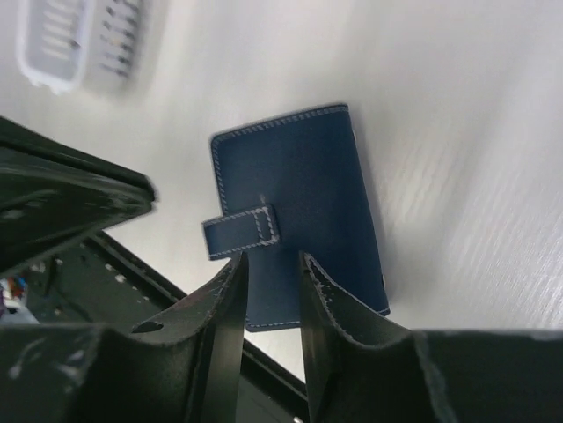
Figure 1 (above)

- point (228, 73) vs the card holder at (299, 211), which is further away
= point (228, 73)
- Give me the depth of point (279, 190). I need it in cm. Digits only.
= 17.6
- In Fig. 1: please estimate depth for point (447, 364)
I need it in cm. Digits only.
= 3.2
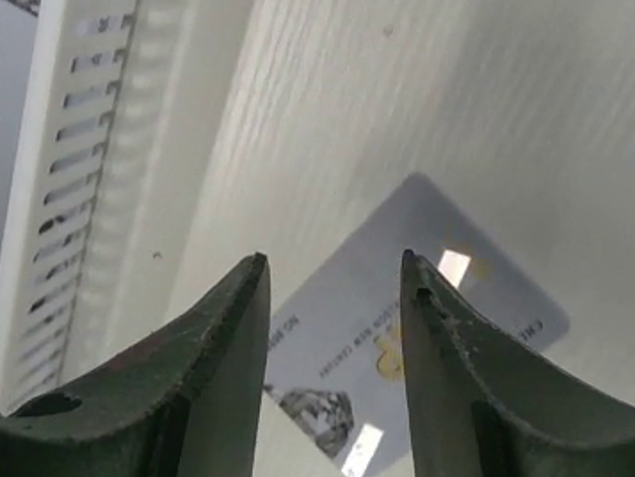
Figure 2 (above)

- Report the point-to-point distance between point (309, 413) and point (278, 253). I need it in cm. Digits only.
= 5.0
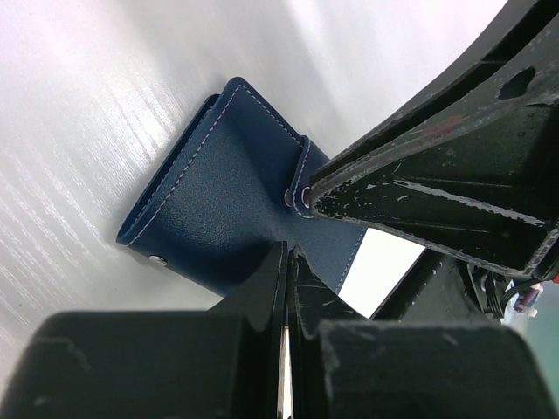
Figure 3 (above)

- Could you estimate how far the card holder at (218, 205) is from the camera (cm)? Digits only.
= 13.5
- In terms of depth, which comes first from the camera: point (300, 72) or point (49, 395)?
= point (49, 395)
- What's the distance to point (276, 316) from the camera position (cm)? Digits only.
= 7.6
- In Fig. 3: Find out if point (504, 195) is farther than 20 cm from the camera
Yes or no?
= No.
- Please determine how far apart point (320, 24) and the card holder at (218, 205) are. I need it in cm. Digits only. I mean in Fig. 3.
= 11.6
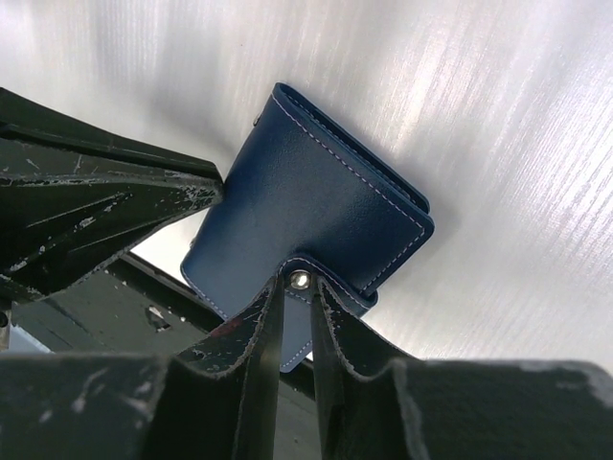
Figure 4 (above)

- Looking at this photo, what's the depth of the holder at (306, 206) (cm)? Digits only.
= 14.0
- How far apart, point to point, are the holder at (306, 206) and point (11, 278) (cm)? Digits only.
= 10.6
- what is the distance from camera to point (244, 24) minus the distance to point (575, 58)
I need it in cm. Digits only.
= 3.9
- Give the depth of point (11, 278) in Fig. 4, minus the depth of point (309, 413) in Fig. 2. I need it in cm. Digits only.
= -8.2
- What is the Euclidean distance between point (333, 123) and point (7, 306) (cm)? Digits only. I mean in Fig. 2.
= 9.7
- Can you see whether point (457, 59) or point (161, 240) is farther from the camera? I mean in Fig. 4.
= point (161, 240)
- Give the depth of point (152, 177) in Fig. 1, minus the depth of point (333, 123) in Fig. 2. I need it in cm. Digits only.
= 9.0
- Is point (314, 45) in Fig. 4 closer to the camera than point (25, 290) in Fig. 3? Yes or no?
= No.
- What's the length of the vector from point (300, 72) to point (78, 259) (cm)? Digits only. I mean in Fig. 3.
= 13.1
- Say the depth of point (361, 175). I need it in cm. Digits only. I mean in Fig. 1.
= 16.7
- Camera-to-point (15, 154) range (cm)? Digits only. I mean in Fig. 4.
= 10.7
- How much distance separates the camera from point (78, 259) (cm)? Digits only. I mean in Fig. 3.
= 12.1
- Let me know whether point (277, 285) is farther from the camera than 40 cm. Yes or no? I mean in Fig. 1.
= No.
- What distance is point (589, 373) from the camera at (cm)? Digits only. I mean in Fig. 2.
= 16.8
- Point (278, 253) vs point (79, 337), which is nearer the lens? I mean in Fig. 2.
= point (278, 253)
